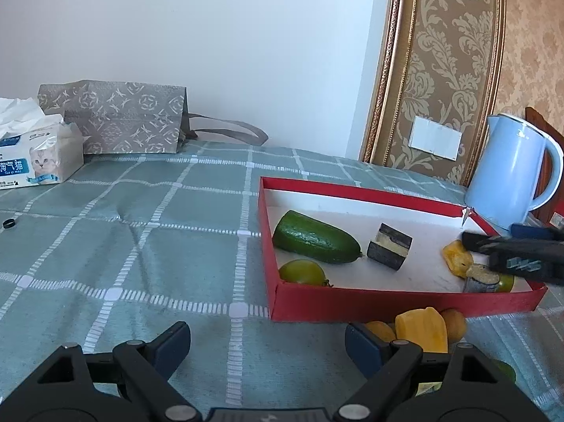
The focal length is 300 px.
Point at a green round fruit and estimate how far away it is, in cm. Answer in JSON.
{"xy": [302, 272], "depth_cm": 19.0}
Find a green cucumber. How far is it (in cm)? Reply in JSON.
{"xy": [317, 238], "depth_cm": 24.0}
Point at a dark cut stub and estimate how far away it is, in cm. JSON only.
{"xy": [389, 246], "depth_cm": 24.7}
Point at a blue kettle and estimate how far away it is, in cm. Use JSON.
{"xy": [509, 170], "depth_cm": 42.9}
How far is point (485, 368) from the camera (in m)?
0.069
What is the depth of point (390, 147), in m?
0.686
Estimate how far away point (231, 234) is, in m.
0.279
